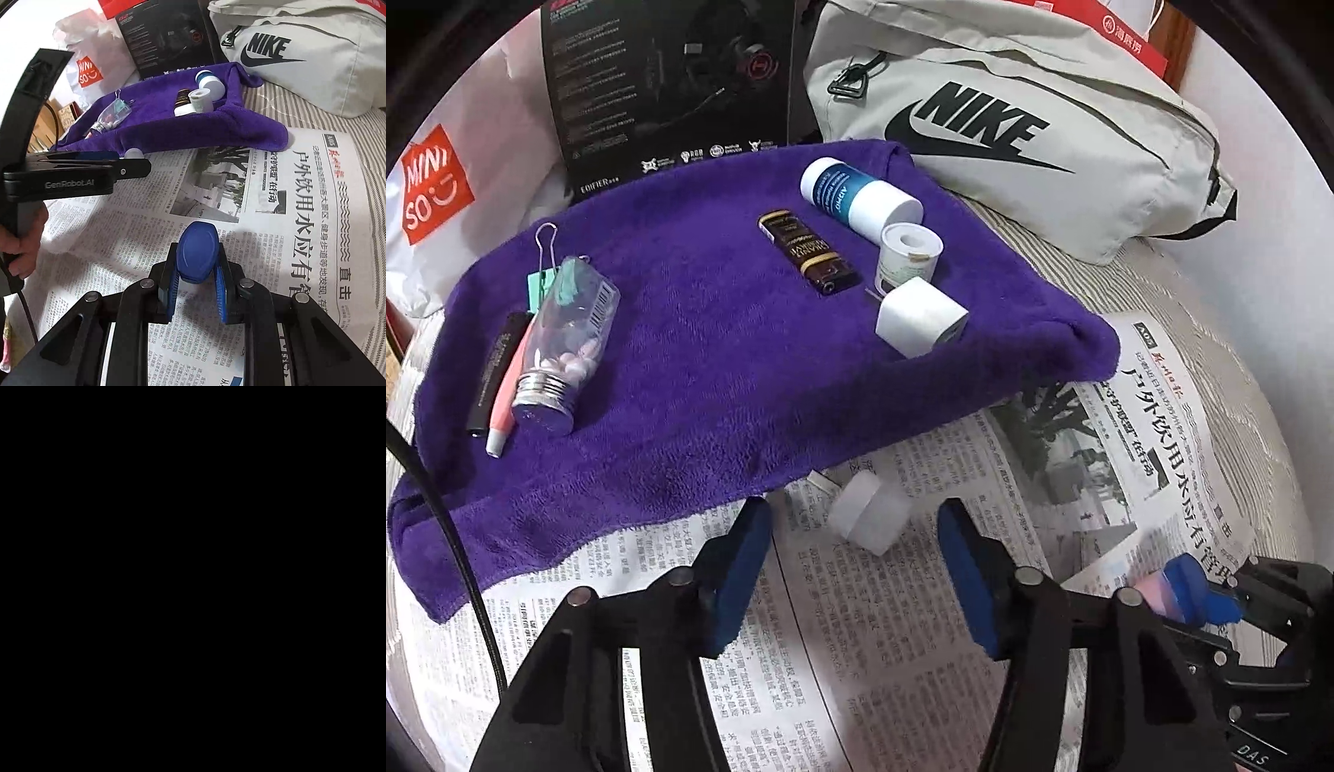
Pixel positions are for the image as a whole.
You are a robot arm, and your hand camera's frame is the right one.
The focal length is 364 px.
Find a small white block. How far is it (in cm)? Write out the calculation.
Position in the image: (869, 514)
Endpoints: (836, 494), (904, 529)
Size in the image = √((904 − 836)² + (529 − 494)²) = 76 px
Physical size ≈ 2.5 cm
Depth = focal length × physical size / size in the image = 364 × 2.5 / 76 = 12.0 cm
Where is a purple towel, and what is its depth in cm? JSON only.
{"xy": [712, 357], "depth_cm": 14.8}
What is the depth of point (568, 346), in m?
0.118
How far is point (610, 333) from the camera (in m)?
0.149
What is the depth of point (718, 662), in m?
0.095
